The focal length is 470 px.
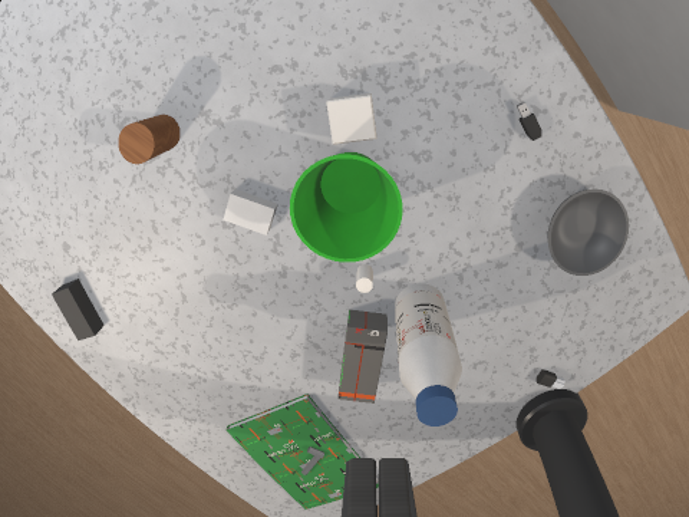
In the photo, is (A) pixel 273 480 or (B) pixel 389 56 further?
(A) pixel 273 480

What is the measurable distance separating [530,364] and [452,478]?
3.987 feet

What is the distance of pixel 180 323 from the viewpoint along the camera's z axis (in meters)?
0.50

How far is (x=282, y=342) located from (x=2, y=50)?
0.45 meters

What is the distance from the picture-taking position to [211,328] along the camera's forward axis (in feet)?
1.63

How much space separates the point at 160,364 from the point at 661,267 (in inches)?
23.04

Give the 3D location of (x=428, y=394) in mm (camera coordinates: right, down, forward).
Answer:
(60, 97, 323)

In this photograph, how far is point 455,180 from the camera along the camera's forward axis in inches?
16.40

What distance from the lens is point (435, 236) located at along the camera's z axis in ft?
1.44

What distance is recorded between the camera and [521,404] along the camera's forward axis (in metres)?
0.52

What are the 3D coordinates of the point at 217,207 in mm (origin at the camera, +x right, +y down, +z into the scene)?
(-122, -49, 440)

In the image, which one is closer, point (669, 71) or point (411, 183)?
point (411, 183)

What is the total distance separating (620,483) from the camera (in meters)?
1.51

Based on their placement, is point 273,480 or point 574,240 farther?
point 273,480

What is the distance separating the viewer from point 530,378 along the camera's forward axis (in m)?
0.50

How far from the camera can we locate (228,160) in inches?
16.58

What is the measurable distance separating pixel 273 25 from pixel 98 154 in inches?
8.56
